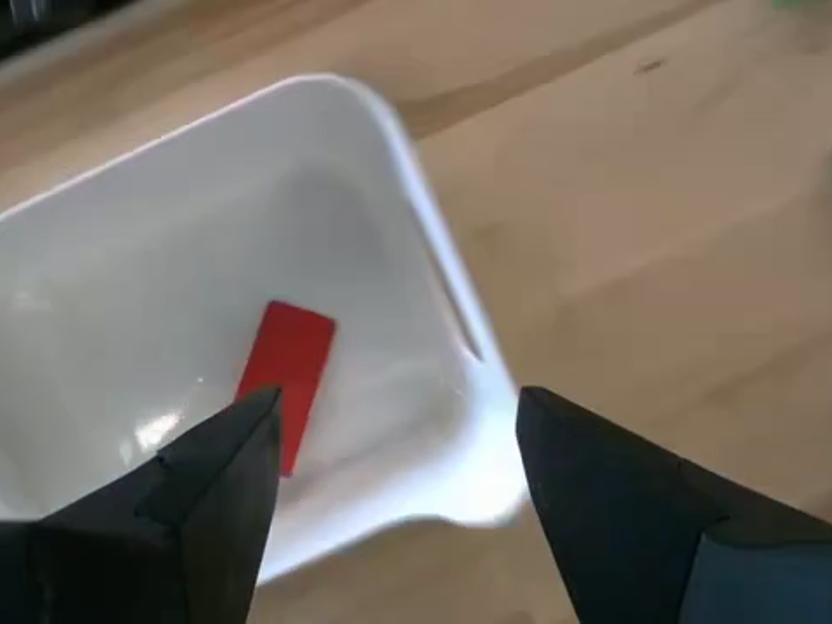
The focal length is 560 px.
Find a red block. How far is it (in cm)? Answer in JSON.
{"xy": [288, 357], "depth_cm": 22.9}
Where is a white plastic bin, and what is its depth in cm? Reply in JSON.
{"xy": [14, 361], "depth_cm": 22.7}
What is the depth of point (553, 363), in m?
0.246
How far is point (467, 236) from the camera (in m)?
0.238
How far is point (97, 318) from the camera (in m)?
0.230
